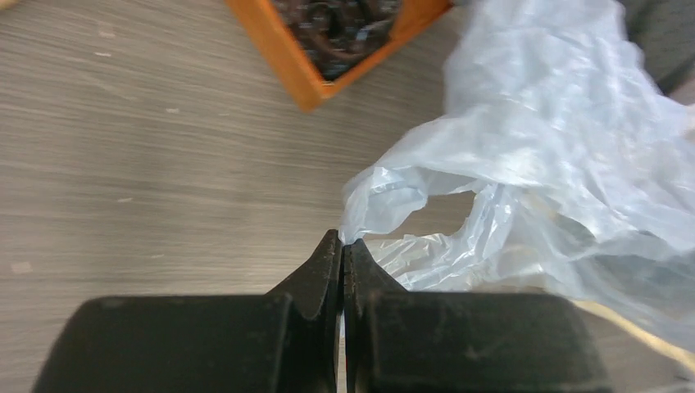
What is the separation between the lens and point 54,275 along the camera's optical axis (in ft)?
0.74

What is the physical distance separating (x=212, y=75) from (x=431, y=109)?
0.715ft

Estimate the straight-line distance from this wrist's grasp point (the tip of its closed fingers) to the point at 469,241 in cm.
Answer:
8.9

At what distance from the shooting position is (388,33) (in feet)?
0.93

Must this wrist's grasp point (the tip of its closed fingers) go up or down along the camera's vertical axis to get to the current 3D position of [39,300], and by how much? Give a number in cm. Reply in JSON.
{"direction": "down", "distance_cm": 4.7}

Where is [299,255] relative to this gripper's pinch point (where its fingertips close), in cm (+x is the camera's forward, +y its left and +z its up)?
(15.3, 3.8, -3.0)

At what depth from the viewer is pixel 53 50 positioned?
231mm

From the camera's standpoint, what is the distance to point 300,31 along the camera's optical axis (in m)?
0.25

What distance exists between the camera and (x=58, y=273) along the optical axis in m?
0.23

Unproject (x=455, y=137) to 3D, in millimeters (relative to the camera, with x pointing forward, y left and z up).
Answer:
(170, -52, 29)

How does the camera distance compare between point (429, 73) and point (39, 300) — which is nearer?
point (39, 300)

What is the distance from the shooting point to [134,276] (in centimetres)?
24.7

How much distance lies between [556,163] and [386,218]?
98mm

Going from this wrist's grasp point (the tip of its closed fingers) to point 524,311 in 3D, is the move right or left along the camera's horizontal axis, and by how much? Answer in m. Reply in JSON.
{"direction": "right", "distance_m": 0.019}

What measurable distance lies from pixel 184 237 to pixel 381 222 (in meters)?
0.17

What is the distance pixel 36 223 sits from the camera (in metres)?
0.22

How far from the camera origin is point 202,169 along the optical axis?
270 mm

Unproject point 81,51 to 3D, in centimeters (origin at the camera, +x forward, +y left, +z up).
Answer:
(23.8, 18.1, 10.0)

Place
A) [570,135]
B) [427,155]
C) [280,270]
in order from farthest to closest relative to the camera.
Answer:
[280,270], [570,135], [427,155]

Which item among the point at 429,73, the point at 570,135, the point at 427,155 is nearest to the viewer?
the point at 427,155

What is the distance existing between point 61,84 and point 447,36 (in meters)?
0.35

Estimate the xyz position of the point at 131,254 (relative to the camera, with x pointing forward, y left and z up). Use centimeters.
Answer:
(24.7, 15.2, -3.9)

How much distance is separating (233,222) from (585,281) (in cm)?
24.4

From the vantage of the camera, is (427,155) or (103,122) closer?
(427,155)

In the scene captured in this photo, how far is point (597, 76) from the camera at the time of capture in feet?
0.64

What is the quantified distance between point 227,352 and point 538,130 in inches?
7.54

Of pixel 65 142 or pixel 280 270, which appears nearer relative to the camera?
pixel 65 142
